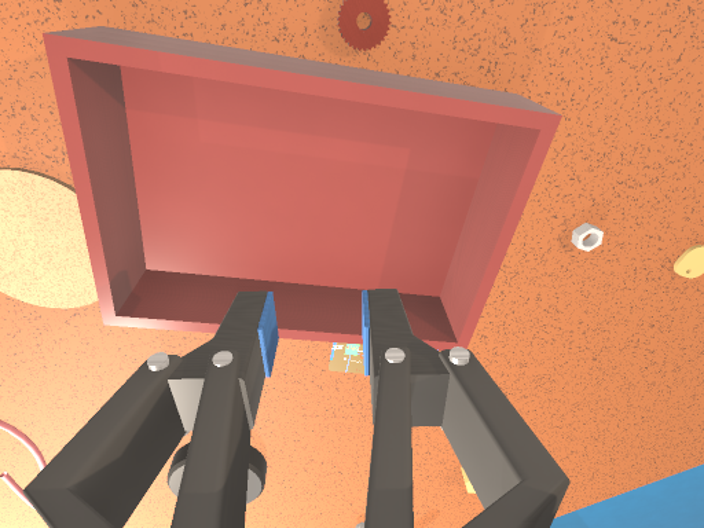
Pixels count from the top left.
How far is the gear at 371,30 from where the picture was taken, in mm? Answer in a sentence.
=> The gear at 371,30 lies at roughly 204 mm from the camera.
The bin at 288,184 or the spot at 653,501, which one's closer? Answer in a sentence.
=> Comparing how far the spot at 653,501 and the bin at 288,184 are from the camera, the nearer is the bin at 288,184.
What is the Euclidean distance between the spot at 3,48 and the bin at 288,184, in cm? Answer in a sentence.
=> The distance from the spot at 3,48 to the bin at 288,184 is 15.4 cm.
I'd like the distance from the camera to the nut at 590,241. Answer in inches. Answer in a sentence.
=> The estimated depth of the nut at 590,241 from the camera is 11.2 in.
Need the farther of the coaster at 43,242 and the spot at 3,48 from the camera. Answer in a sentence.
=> As for the coaster at 43,242 and the spot at 3,48, the farther away is the coaster at 43,242.
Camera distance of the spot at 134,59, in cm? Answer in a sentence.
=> The camera is separated from the spot at 134,59 by 16.8 cm.
